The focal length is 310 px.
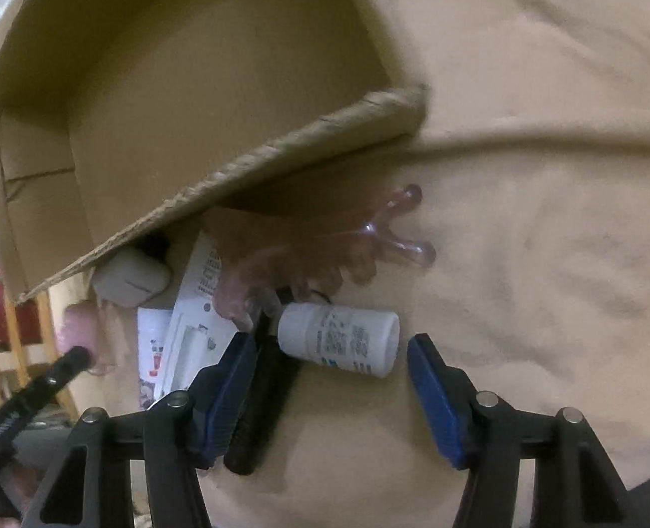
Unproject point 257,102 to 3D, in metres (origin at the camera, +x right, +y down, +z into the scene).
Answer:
(-0.034, -0.080, 0.136)

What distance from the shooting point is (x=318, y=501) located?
132 millimetres

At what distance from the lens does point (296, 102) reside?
0.426 feet

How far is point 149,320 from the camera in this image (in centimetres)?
16.0

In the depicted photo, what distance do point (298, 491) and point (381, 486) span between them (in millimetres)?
49

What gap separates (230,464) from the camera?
0.464ft

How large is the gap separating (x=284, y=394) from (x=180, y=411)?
73mm

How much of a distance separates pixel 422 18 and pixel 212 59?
11.5 centimetres

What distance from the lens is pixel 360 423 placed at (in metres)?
0.125

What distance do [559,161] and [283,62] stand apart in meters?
0.133

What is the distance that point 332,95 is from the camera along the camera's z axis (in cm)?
12.4

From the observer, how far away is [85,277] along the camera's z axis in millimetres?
214

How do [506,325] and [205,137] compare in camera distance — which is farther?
[205,137]

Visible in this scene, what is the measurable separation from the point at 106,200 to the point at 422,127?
0.224m

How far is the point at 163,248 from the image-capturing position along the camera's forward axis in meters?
0.167

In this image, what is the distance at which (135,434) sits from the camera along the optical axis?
0.065 m

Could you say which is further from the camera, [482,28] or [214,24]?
[214,24]

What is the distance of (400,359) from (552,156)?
10.5cm

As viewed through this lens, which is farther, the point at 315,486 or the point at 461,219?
the point at 315,486

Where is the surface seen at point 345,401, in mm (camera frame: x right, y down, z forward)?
(9, 61, 127)

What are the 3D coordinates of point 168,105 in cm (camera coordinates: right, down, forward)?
(-9.6, -9.6, 15.2)
